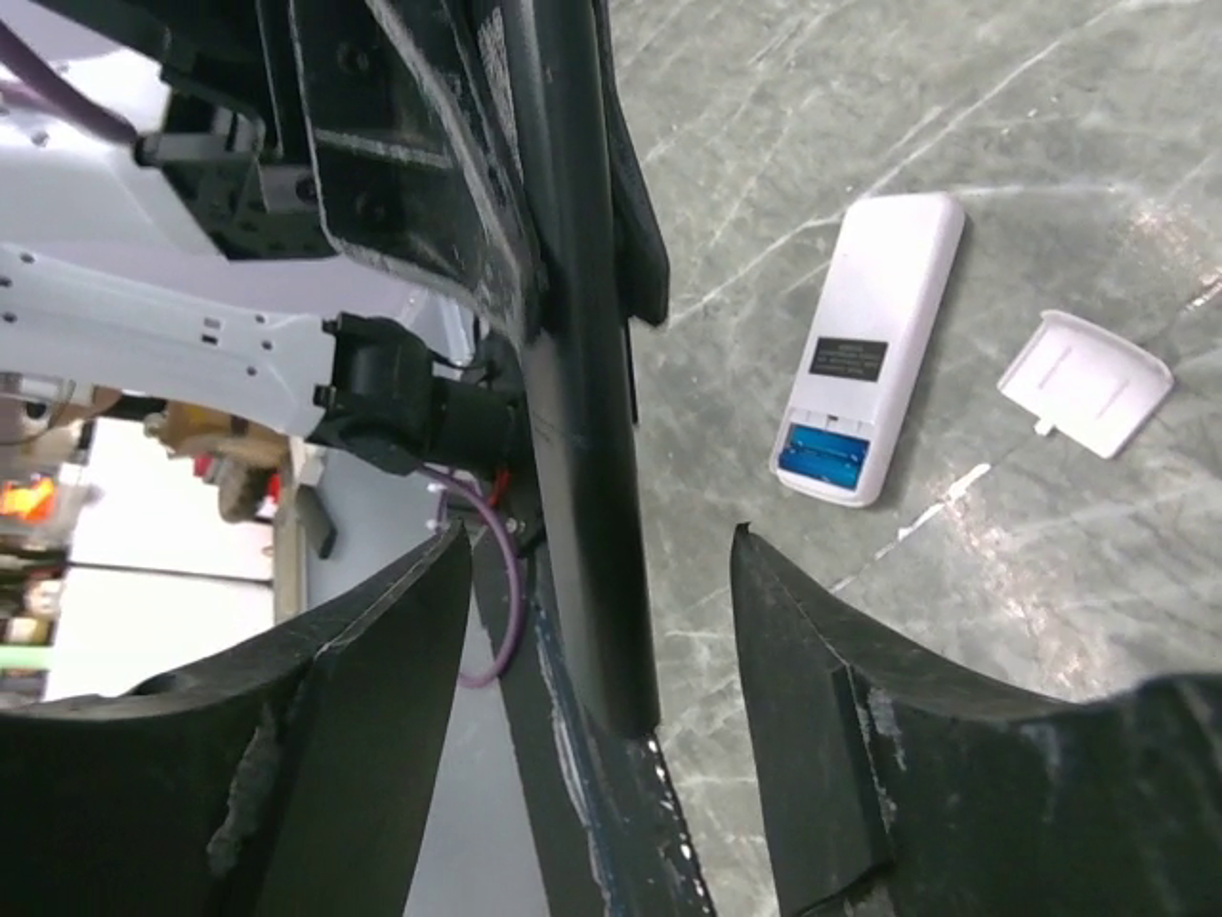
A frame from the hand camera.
[INFO] the white remote major axis length: 5.2in
[INFO] camera range to the white remote: 12.3in
[INFO] the blue battery - width: 0.8in
